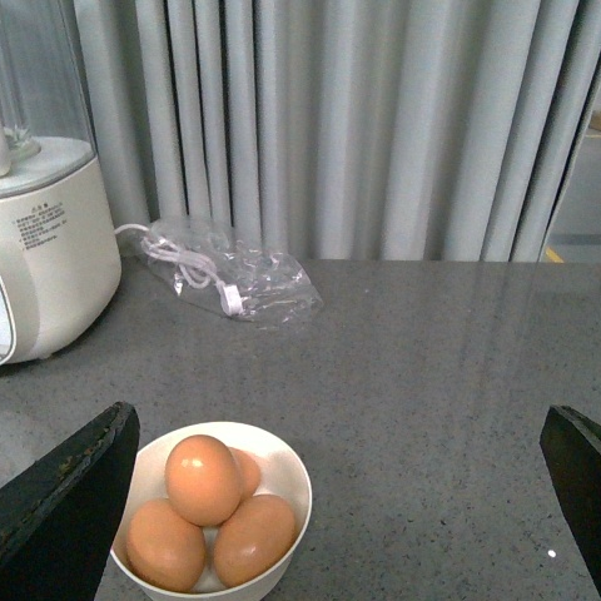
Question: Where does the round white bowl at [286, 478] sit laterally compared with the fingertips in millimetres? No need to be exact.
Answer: 12 millimeters to the left

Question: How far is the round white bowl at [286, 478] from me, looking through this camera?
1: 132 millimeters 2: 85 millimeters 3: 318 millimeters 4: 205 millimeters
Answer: 3

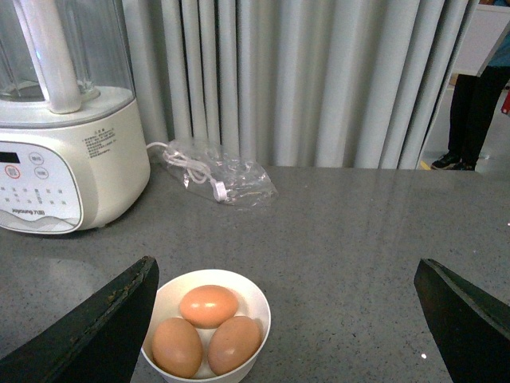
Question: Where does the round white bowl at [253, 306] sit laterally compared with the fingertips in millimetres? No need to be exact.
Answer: 10 millimeters to the left

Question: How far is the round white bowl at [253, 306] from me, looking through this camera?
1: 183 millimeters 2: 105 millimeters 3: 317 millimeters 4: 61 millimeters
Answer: 3

